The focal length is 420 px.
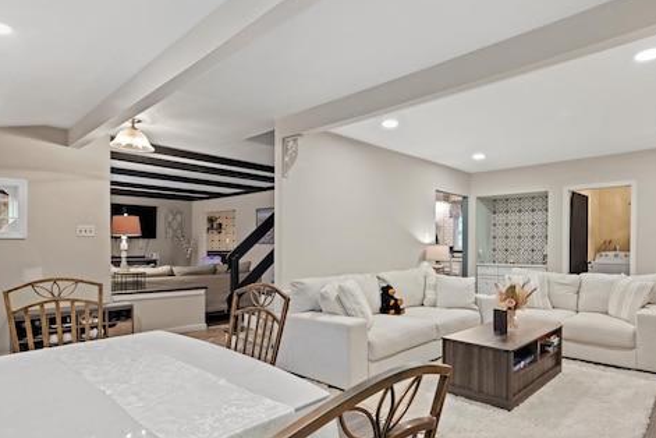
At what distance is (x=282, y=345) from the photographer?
12.5ft

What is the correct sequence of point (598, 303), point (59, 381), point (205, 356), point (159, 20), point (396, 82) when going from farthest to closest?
point (598, 303) > point (396, 82) > point (159, 20) > point (205, 356) > point (59, 381)

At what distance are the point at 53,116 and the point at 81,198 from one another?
3.28 ft

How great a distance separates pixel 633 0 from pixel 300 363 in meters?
3.32

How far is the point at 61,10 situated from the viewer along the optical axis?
208cm

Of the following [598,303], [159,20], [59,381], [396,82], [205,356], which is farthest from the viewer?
[598,303]

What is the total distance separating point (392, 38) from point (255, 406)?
219 centimetres

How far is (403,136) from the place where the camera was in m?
4.81

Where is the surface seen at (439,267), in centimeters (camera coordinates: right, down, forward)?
(184, 79, 669)

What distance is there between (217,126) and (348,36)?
2.37 meters

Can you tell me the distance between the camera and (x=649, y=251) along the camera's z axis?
4.96 m

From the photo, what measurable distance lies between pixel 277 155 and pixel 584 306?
365 cm

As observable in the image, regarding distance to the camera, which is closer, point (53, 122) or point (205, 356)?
point (205, 356)

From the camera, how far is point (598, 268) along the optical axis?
231 inches

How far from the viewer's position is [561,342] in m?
3.61

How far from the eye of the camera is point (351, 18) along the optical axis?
2355mm

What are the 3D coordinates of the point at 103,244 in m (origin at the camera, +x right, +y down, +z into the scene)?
(-2.44, 0.30, 4.85)

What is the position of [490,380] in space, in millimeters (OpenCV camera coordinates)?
(1175, 1156, 2852)

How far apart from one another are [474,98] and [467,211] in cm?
377

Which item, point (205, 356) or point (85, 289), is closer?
point (205, 356)

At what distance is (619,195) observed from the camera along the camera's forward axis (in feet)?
23.1

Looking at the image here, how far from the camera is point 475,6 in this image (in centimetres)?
215

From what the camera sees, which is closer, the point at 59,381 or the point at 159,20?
the point at 59,381
